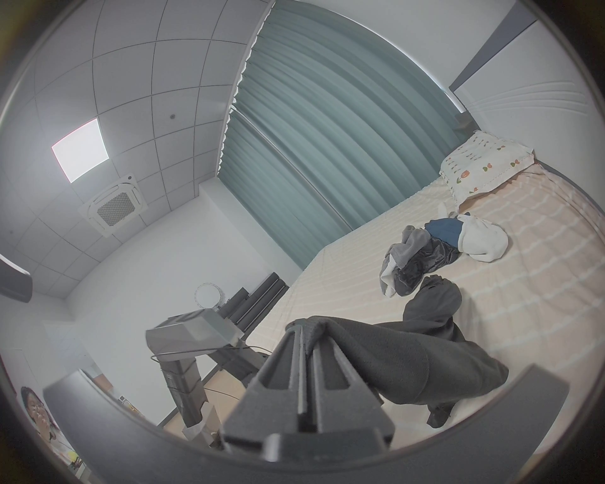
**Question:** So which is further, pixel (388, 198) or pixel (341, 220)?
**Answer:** pixel (341, 220)

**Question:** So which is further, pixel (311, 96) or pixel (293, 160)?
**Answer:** pixel (293, 160)

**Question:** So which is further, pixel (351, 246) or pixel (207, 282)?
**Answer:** pixel (207, 282)

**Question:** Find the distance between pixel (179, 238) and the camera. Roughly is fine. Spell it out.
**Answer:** two hundred eighty-two centimetres

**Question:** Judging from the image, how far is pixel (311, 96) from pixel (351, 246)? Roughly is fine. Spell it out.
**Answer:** one hundred sixty centimetres

